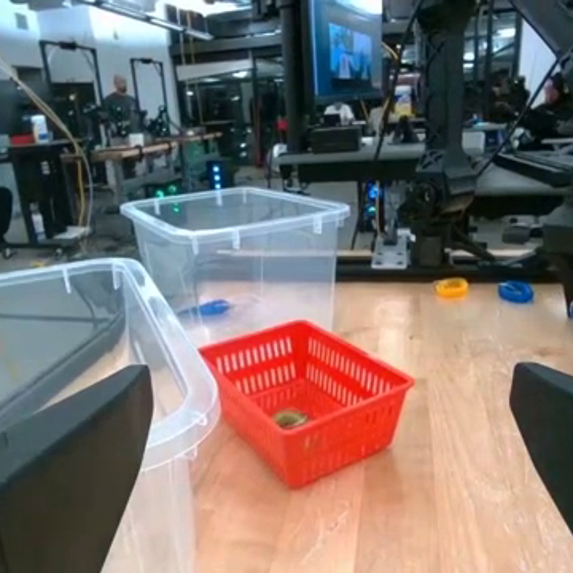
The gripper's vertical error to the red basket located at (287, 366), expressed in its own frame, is 0.16 m down.
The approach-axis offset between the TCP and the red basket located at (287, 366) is 0.31 m.
